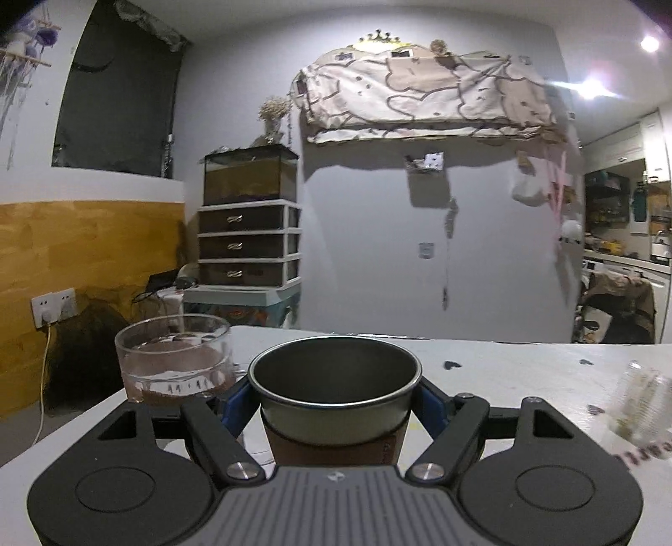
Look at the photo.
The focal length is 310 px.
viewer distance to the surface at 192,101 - 1117 mm
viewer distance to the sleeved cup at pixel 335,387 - 166 mm
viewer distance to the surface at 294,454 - 116 mm
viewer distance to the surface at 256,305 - 930 mm
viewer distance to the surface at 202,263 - 1026 mm
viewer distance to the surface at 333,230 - 1134 mm
